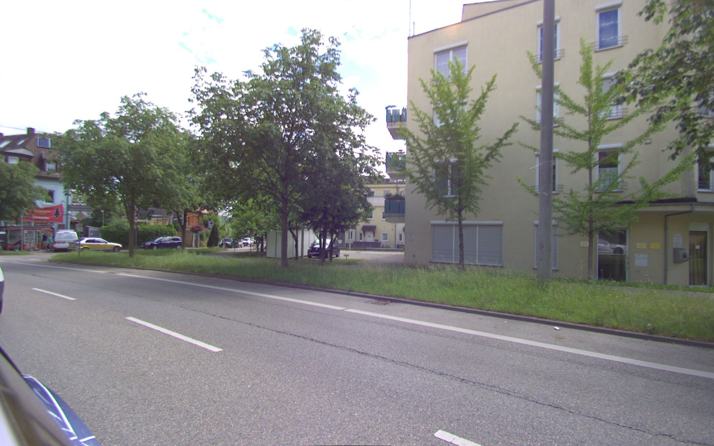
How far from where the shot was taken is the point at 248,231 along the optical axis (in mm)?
24192

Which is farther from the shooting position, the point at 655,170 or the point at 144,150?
the point at 144,150

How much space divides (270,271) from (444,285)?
650 centimetres

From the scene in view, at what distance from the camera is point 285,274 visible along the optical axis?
12.8 m

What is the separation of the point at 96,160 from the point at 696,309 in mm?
21716

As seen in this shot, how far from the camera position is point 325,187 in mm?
14303

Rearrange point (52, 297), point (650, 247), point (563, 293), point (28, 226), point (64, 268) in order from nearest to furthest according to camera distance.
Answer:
1. point (563, 293)
2. point (52, 297)
3. point (650, 247)
4. point (64, 268)
5. point (28, 226)

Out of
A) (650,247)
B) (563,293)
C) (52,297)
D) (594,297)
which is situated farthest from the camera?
(650,247)

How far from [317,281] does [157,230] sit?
35.5 meters

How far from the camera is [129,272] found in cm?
1598

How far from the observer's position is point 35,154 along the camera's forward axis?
40.3m

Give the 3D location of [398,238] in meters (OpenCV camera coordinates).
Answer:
(6.22, 2.19, 49.11)

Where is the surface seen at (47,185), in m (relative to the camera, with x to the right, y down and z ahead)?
(-32.22, -3.76, 39.29)

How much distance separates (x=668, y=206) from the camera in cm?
1294

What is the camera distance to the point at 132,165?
17.8m

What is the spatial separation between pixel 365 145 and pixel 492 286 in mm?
5818

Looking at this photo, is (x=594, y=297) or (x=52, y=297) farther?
(x=52, y=297)

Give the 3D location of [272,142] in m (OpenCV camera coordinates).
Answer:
(-2.35, -2.27, 10.99)

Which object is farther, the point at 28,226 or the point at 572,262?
the point at 28,226

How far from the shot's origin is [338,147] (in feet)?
48.9

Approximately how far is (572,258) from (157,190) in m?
20.7

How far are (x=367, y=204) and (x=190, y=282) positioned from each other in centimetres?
648

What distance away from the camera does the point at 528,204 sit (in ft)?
54.7
